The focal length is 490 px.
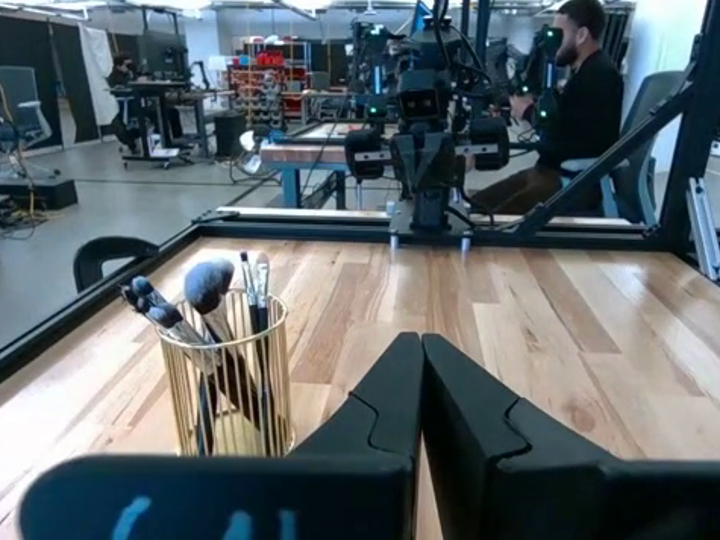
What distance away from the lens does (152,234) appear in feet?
10.438

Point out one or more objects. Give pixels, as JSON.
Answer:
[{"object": "gold wire holder", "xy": [231, 399]}]

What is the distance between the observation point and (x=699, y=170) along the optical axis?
63.5 centimetres

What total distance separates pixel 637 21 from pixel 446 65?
14.611ft

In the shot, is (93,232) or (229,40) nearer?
(93,232)

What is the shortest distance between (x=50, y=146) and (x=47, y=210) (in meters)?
0.827

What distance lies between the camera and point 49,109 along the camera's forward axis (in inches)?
162.21

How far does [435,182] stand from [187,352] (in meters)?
0.368

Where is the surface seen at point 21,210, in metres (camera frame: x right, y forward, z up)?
(-2.380, 3.555, 0.422)

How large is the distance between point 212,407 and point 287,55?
13.348 ft

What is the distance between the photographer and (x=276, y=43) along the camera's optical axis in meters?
3.878

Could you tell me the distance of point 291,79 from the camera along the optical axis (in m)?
3.928

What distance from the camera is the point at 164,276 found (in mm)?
623

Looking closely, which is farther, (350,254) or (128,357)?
(350,254)

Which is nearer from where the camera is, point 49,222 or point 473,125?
point 473,125

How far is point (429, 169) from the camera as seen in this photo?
0.540 meters

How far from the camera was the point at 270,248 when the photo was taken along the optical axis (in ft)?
2.396

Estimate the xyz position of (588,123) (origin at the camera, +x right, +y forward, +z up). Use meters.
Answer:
(0.871, 1.827, 0.556)
